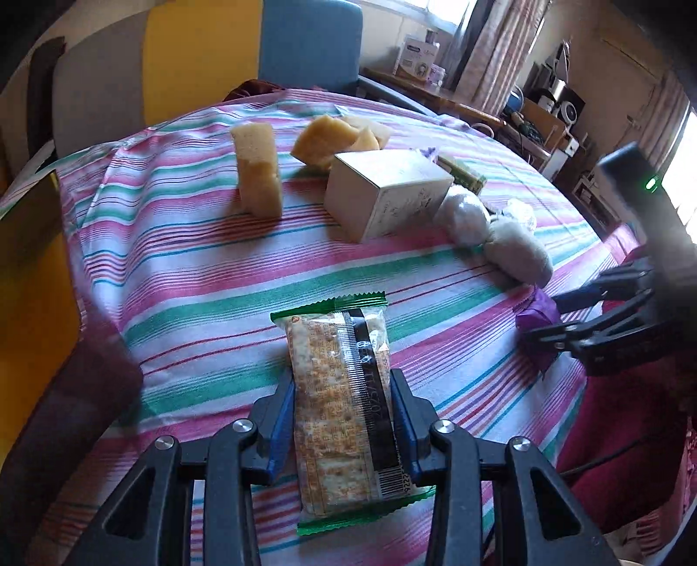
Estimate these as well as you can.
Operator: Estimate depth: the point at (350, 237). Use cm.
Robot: 20
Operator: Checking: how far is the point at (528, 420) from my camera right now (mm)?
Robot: 139
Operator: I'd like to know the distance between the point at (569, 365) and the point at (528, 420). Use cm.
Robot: 9
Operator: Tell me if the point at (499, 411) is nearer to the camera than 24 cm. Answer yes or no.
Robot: Yes.
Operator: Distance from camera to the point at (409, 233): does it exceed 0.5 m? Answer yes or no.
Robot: No.
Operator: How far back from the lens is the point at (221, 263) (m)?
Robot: 0.16
